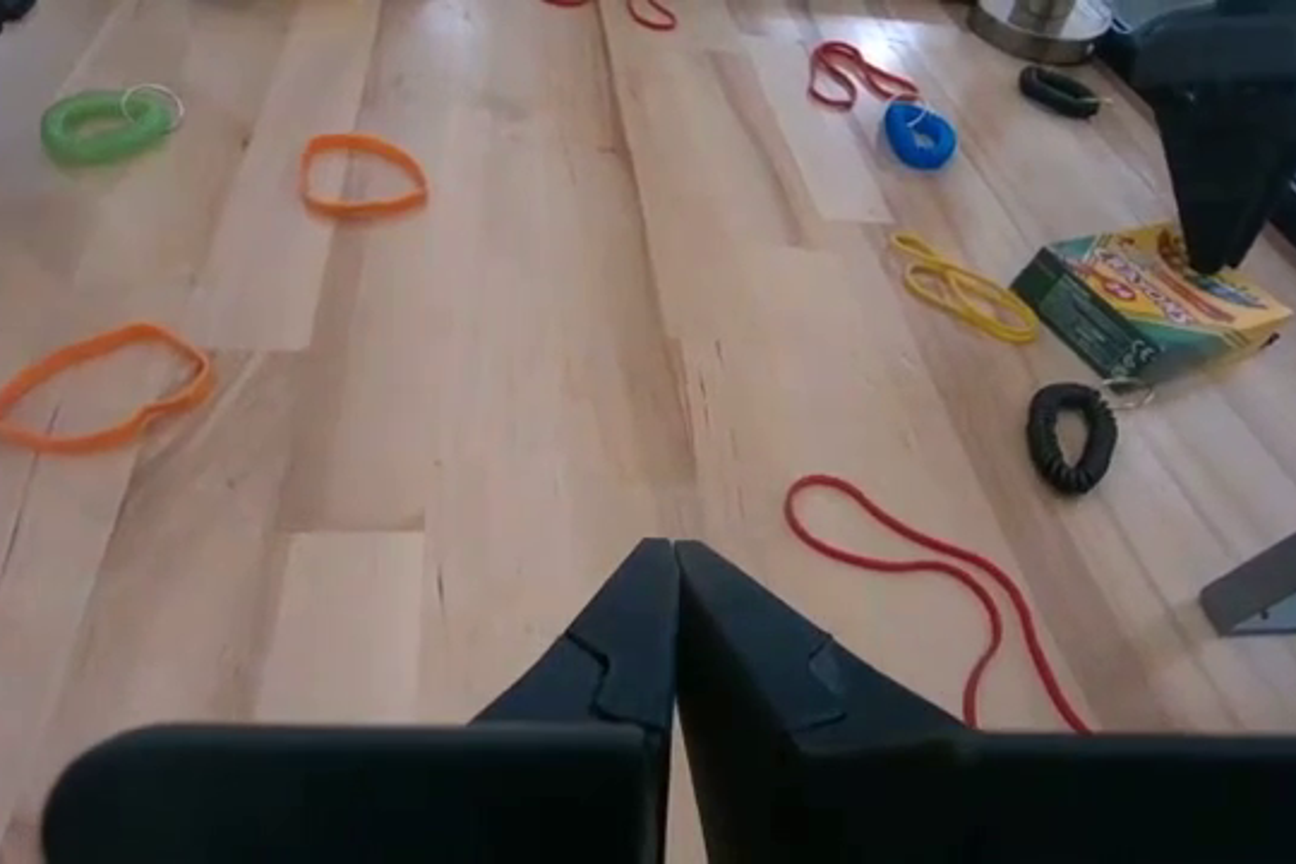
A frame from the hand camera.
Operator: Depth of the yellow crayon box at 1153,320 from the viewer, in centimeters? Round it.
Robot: Around 33 cm.
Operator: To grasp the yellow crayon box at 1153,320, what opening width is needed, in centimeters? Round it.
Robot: Around 9 cm.
